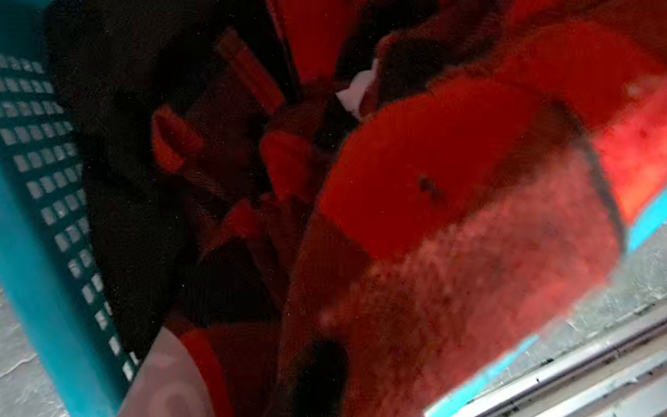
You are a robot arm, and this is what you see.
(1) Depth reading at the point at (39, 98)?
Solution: 23.5 centimetres.
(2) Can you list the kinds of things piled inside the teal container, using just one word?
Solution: Fabric
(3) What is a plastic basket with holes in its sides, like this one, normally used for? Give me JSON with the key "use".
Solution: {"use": "holding and carrying items such as laundry"}
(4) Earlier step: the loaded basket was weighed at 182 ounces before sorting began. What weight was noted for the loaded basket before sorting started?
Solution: 182 ounces
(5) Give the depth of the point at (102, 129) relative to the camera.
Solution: 20.5 centimetres.
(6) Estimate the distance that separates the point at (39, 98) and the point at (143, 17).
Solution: 7.7 centimetres.
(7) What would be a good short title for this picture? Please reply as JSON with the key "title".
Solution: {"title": "Red and Dark Fabrics in a Teal Basket"}
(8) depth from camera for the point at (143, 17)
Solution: 19.4 centimetres.
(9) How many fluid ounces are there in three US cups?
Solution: Three US cups equal 24 US fluid ounces.
